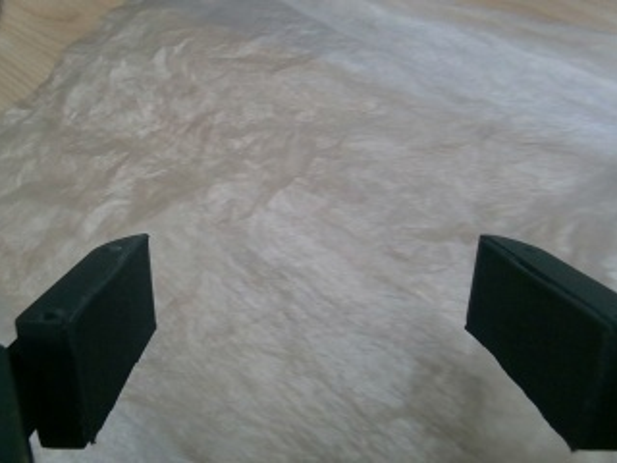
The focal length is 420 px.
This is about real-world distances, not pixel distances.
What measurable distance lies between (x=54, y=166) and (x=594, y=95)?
207 millimetres

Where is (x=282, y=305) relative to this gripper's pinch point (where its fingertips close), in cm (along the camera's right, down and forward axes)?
(-0.8, 1.7, 1.7)

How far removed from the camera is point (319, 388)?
0.389ft

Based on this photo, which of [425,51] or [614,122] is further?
[425,51]

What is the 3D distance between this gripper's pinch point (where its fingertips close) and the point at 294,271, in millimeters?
24

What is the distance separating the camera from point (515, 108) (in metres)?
0.16

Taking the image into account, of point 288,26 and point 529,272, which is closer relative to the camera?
point 529,272

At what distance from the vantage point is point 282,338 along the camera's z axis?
4.93 inches

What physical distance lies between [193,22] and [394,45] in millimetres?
94

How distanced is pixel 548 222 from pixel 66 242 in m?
0.16

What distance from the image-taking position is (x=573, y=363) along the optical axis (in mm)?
70

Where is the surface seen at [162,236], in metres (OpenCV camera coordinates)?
(-0.051, 0.002, 0.143)

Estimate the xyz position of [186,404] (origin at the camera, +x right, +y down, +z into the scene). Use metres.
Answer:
(-0.035, 0.050, 0.118)

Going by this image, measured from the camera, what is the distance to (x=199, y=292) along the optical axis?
13.3cm

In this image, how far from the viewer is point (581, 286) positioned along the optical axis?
73 mm

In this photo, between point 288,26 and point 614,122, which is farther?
point 288,26

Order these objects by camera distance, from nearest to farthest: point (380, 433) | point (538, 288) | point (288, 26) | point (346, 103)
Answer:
1. point (538, 288)
2. point (380, 433)
3. point (346, 103)
4. point (288, 26)

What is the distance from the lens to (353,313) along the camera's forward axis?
5.03 inches

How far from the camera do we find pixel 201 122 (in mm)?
166

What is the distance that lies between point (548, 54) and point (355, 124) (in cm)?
8.3

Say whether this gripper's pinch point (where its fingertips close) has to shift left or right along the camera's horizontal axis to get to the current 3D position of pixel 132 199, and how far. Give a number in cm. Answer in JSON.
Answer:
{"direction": "left", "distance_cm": 6.5}

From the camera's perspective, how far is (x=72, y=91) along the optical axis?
17.8 cm

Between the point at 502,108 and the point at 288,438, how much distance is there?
0.447ft

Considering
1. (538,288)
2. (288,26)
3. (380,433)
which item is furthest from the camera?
(288,26)

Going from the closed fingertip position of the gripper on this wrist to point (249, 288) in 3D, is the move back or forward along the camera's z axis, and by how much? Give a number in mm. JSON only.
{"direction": "forward", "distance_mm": 20}

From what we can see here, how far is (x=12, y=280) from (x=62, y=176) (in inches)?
1.72

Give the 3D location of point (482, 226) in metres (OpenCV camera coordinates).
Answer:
(0.056, -0.002, 0.139)
